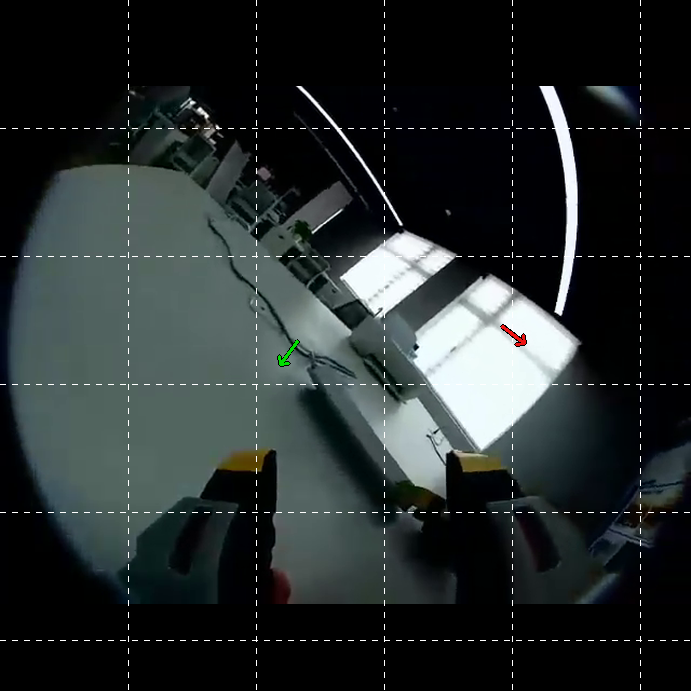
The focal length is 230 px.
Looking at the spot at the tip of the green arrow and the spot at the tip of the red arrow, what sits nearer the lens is the spot at the tip of the green arrow.
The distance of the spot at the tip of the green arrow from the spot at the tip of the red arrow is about 278.1 cm.
